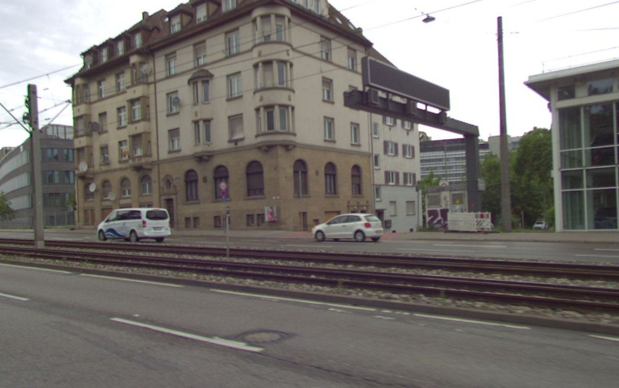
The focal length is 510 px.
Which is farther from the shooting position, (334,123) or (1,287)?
(334,123)

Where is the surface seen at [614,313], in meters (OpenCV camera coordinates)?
(4.20, 1.61, 7.29)

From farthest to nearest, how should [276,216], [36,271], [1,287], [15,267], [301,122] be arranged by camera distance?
[301,122] → [276,216] → [15,267] → [36,271] → [1,287]

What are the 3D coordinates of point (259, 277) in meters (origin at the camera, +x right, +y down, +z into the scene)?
(-1.15, 1.85, 11.49)

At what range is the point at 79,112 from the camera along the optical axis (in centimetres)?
5131

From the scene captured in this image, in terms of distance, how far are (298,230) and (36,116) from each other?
1975 centimetres

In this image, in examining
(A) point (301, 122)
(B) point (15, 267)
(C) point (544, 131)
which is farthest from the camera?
(C) point (544, 131)

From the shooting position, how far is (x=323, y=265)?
1417cm

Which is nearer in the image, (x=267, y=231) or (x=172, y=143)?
(x=267, y=231)

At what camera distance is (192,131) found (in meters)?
41.0

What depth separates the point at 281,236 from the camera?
3419 centimetres

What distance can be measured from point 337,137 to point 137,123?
18101mm

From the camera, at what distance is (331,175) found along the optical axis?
42231 millimetres

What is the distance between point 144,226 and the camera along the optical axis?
1033 inches

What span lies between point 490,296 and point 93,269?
10899 mm

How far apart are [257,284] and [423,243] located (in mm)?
15623

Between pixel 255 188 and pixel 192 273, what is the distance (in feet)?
87.0

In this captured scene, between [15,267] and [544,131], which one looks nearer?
[15,267]

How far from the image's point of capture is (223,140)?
131 ft

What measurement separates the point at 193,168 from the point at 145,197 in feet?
24.4

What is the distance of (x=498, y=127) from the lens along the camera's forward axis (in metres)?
27.8

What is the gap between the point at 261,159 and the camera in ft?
123

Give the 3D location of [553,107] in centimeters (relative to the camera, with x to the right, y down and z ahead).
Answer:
(1240, -424, 2704)
